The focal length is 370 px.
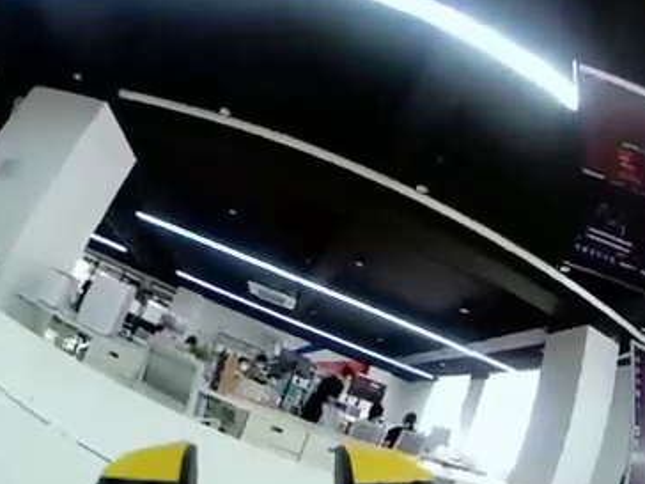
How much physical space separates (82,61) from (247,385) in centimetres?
323.3

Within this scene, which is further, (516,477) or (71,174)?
(516,477)

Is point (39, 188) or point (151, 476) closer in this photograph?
point (151, 476)

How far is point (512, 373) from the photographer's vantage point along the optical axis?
15.506ft

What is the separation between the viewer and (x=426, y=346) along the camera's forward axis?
5004mm

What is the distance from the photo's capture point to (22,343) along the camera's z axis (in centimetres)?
70.2

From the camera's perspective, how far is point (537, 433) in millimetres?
3310

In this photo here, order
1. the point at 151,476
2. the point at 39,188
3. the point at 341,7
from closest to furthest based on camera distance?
1. the point at 151,476
2. the point at 341,7
3. the point at 39,188

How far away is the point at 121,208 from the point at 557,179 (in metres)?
5.06

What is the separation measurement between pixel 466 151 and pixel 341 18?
1280 millimetres

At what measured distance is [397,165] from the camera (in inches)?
115.39

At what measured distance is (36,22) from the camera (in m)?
2.15

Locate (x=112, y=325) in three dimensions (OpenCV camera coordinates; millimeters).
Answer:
(-1459, 563, 2260)

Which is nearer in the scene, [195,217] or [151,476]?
[151,476]

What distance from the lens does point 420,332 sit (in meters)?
4.99

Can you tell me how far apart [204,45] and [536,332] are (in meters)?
4.88

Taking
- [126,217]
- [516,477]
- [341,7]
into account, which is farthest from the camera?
[126,217]

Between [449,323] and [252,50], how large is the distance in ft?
13.79

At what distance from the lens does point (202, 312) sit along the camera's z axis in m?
4.50

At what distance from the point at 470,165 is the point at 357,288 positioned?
103.06 inches

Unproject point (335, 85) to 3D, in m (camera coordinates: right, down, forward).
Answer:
(0.120, -1.087, 2.444)

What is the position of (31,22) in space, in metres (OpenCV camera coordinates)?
(-2.467, -2.135, 2.147)

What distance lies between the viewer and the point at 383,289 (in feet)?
15.53
